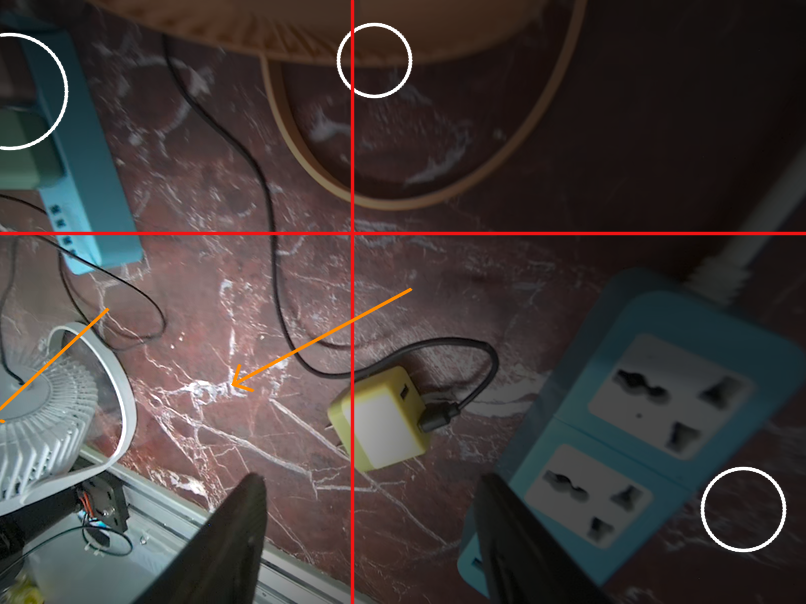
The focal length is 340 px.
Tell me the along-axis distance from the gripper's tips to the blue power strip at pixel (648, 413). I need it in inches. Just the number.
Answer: 1.1
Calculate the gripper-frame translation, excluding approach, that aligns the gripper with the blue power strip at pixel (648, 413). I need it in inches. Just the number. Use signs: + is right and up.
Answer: 3.8, 0.0
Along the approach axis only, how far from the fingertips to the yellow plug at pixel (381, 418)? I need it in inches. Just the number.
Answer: 2.7
